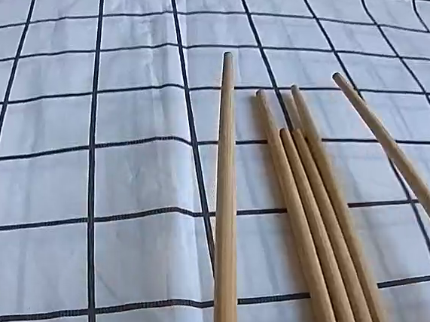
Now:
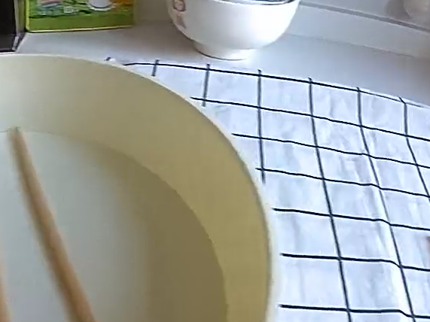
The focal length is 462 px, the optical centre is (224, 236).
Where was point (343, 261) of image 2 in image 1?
[96, 150]
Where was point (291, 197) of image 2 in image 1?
[44, 82]
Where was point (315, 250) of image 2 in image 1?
[59, 143]
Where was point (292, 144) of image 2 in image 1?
[67, 19]
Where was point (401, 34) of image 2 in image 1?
out of view
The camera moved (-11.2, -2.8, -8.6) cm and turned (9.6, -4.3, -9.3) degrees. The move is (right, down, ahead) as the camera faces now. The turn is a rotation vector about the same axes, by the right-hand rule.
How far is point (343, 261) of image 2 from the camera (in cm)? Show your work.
In image 1: (96, 150)
Lens distortion: too large to triangulate
Estimated depth ≈ 28.7 cm
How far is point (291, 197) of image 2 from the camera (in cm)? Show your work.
In image 1: (44, 82)
Lens distortion: too large to triangulate
Estimated depth ≈ 32.1 cm
